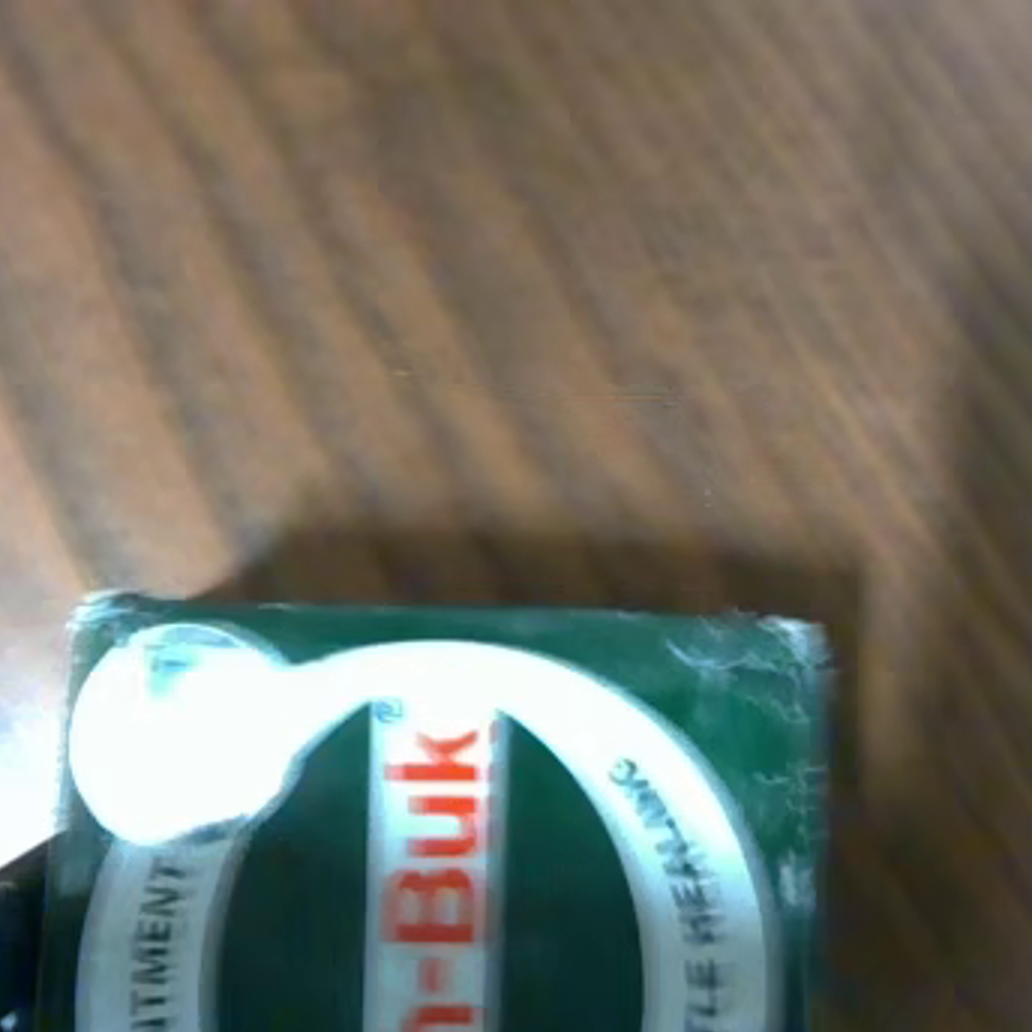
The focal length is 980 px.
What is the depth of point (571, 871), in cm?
7.9
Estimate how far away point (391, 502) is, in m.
0.108
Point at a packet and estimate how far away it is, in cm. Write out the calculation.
Location: (439, 841)
Edge pixels: (62, 836), (818, 861)
Apparent size = sqrt((818 - 62)^2 + (861 - 836)^2) = 756 px
Actual size ≈ 6.2 cm
Distance from the camera = focal length * actual size / apparent size = 980 * 6.2 / 756 = 8.0 cm
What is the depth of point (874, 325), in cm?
11.4
